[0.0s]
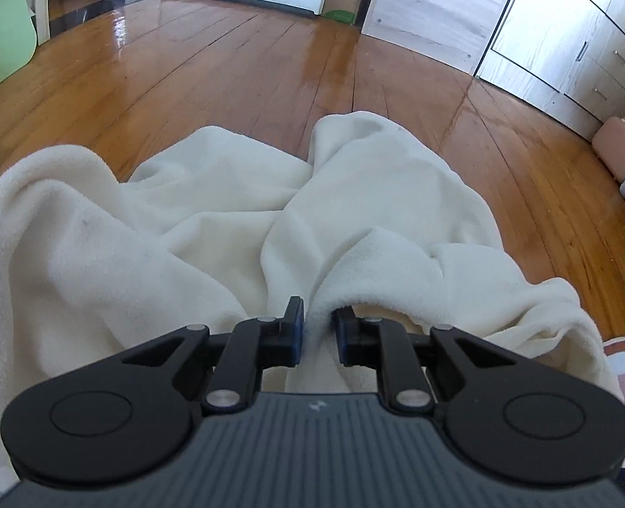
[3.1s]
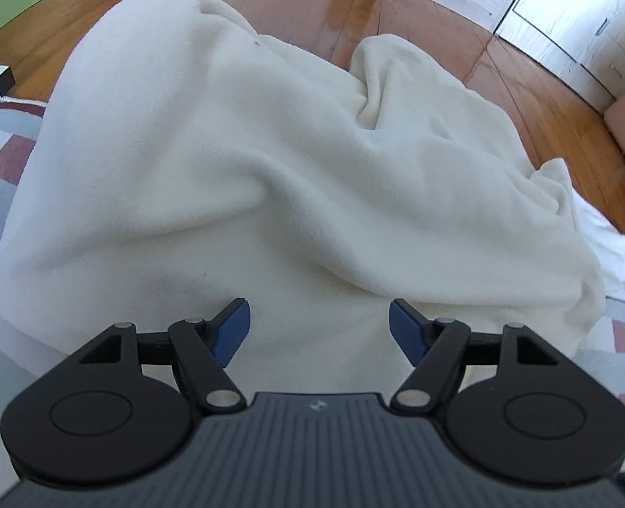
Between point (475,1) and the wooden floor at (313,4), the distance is 74.9 cm.
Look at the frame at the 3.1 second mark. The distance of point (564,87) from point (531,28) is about 29.0 cm.
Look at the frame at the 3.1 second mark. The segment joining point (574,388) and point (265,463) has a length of 7.1 cm.
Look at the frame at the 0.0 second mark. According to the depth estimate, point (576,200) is 55.3 cm from the camera.
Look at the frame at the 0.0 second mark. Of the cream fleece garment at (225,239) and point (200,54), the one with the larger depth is point (200,54).
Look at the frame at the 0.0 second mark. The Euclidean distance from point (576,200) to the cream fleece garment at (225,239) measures 74.4 cm.
